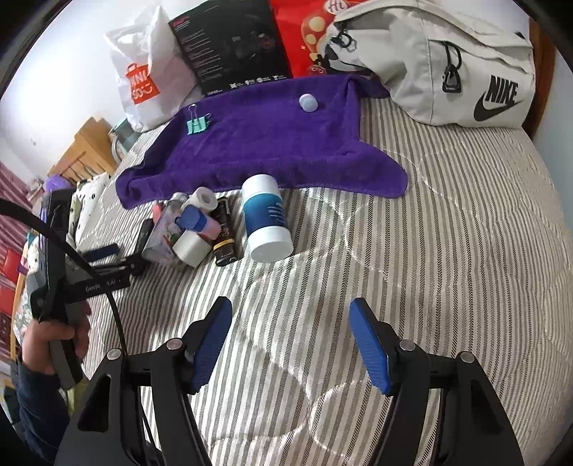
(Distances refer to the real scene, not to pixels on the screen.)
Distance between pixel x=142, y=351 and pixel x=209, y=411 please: Roughly 10.3 centimetres in a straight line.
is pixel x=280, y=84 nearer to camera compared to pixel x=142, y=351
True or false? false
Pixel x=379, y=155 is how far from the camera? Roughly 17.2 centimetres.
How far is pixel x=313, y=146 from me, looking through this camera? Close to 23.8 centimetres.
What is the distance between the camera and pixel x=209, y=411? 14.1 centimetres.
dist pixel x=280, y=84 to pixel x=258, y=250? Close to 28.8 centimetres.
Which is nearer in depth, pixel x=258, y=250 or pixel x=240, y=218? That would be pixel x=258, y=250.
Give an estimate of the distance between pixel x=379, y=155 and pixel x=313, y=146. The distance is about 9.1 centimetres.
